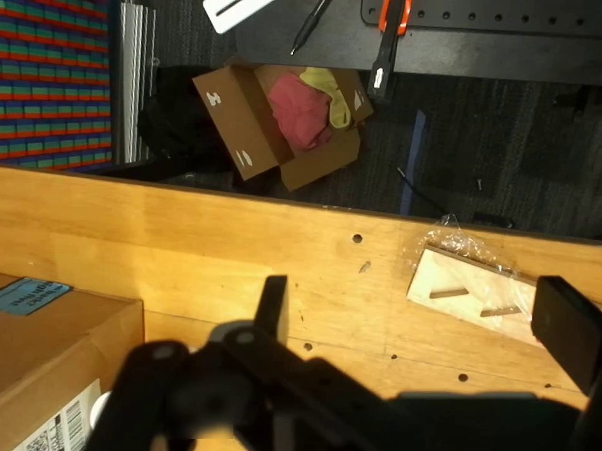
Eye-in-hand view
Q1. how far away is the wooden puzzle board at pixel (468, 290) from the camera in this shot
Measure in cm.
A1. 41.2 centimeters

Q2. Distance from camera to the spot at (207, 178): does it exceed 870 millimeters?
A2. yep

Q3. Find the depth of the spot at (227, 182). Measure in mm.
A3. 1476 millimeters

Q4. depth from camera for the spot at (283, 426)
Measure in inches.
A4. 3.8 inches

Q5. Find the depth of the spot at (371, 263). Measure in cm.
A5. 44.2 centimeters

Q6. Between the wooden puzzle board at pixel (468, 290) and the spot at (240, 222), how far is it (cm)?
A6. 23.0 centimeters

